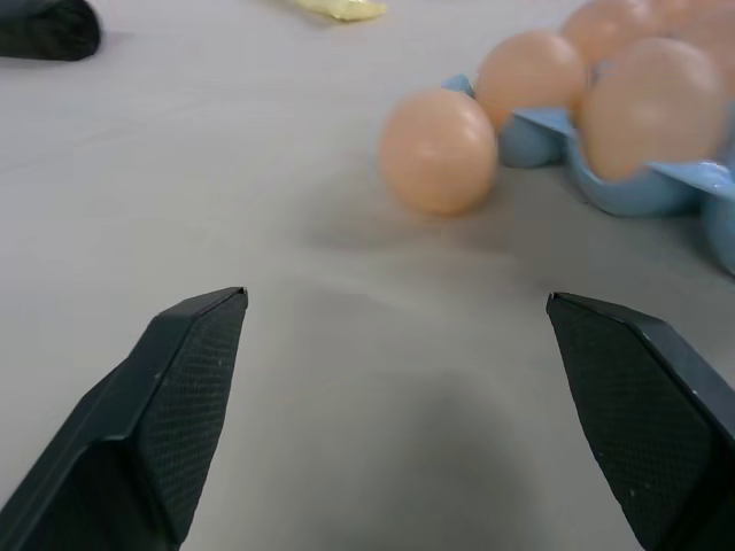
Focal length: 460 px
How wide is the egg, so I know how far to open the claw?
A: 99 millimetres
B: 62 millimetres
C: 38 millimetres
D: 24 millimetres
C
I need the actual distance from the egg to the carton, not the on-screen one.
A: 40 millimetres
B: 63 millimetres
B
